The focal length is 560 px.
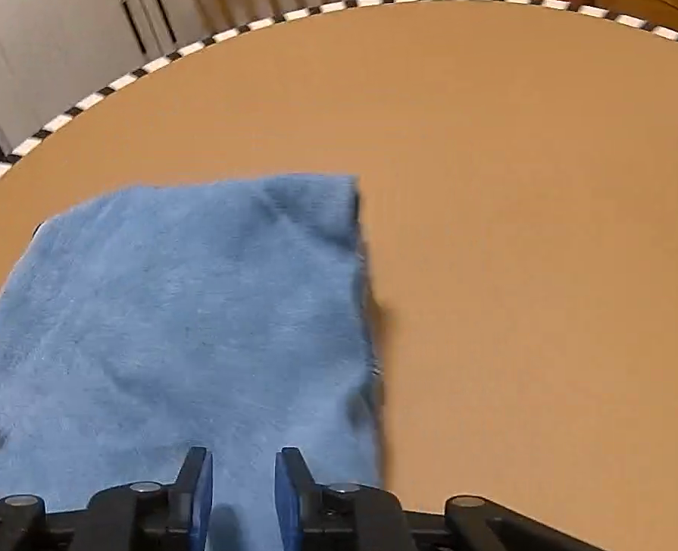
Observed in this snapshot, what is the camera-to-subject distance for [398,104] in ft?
1.464

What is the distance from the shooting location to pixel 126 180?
430 millimetres

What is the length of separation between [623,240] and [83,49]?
1.162 metres

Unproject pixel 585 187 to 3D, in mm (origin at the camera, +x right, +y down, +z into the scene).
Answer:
(164, -60, 342)

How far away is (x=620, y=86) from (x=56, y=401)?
0.492m

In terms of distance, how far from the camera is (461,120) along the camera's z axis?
41.7 cm

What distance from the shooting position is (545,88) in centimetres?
44.4

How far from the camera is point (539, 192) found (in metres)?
0.344

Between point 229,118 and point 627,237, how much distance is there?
13.20 inches

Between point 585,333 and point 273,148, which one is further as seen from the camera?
point 273,148

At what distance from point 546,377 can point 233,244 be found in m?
0.153

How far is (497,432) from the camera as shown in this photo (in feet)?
0.758

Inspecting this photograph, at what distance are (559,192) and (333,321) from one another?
0.210 metres

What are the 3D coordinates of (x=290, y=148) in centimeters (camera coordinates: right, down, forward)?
(-3.5, -9.7, 42.1)

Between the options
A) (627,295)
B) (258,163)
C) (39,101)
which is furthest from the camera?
(39,101)

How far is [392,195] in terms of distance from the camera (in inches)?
14.18

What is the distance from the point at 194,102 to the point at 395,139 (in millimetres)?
218

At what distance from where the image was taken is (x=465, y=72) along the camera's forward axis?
1.570ft

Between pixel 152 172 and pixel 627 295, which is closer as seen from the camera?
pixel 627 295

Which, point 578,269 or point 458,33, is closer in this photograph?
point 578,269

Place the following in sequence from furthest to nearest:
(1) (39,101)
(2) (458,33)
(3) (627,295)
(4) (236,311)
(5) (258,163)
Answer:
1. (1) (39,101)
2. (2) (458,33)
3. (5) (258,163)
4. (3) (627,295)
5. (4) (236,311)

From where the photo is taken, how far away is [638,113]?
40.5 centimetres

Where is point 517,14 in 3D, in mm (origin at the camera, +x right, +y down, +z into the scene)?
(216, -301, 578)
